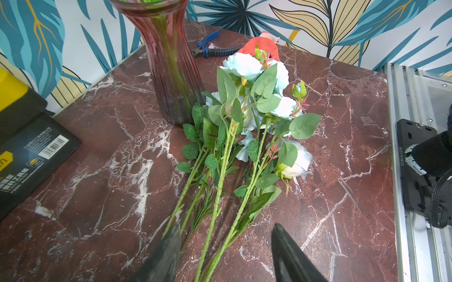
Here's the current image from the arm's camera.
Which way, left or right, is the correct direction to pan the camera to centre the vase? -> left
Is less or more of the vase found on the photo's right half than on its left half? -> less
